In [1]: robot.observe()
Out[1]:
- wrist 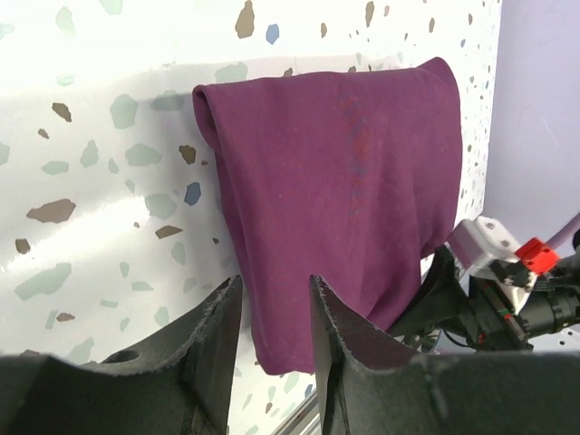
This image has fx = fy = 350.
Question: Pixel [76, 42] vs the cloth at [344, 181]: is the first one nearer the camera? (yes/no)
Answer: yes

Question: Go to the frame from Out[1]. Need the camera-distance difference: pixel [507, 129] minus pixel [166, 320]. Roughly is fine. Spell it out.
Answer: four hundred forty-four millimetres

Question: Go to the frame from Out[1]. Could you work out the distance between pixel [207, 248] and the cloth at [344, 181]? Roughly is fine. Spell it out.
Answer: one hundred eight millimetres

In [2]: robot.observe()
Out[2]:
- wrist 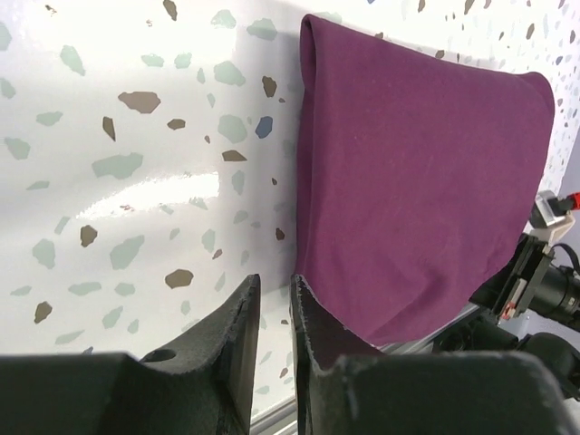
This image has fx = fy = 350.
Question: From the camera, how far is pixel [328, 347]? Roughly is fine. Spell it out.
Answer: seventy-six millimetres

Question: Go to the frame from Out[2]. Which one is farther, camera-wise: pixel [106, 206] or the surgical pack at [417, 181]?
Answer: the surgical pack at [417, 181]

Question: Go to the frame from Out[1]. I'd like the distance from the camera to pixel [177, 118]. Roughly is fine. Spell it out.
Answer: two hundred seventeen millimetres

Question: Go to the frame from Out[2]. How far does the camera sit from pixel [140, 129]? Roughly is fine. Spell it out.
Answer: one hundred ninety-four millimetres

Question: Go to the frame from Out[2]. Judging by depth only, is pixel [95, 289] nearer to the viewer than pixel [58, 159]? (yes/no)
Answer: no

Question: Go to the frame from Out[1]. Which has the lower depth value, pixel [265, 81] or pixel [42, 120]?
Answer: pixel [42, 120]

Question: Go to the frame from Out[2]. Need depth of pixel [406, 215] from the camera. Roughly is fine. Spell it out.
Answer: two hundred fifty-seven millimetres

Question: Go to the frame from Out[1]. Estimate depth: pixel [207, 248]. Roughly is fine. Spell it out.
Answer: two hundred fifty-three millimetres

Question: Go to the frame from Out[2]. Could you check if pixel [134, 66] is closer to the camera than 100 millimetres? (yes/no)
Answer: no

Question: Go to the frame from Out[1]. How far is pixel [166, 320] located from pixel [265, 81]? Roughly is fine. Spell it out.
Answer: one hundred sixty-nine millimetres

